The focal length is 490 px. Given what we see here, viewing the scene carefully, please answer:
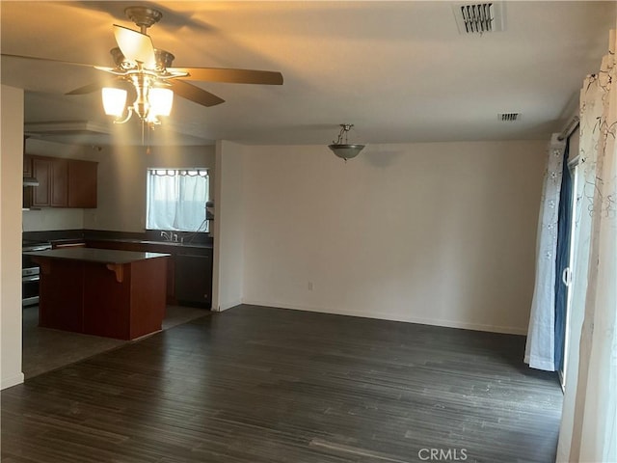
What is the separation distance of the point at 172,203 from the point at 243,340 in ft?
11.0

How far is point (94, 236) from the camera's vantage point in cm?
848

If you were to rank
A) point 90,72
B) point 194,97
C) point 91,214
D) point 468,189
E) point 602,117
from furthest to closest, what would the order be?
point 91,214 → point 468,189 → point 90,72 → point 194,97 → point 602,117

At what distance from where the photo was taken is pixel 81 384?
411cm

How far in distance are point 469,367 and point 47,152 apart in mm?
7081

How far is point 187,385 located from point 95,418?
825 millimetres

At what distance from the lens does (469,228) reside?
640 centimetres

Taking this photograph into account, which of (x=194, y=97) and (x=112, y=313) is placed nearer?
(x=194, y=97)

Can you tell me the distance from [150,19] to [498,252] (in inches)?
207

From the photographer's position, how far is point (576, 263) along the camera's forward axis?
262cm

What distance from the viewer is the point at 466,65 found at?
296cm

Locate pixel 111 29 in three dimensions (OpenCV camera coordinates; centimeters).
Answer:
(-104, -106, 256)

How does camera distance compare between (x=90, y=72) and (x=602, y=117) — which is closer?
(x=602, y=117)

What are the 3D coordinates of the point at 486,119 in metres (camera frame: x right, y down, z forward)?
(1.72, -1.09, 4.70)

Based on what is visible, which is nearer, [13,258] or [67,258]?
[13,258]

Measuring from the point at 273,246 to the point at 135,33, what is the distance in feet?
17.9

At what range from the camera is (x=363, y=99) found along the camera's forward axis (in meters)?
3.97

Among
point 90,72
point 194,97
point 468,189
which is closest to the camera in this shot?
point 194,97

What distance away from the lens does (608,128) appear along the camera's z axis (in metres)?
2.01

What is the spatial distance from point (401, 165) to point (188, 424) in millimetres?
4502

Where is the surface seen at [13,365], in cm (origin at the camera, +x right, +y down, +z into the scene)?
(-244, 110, 402)

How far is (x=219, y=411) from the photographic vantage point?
3.67 metres

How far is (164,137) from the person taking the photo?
6926 millimetres
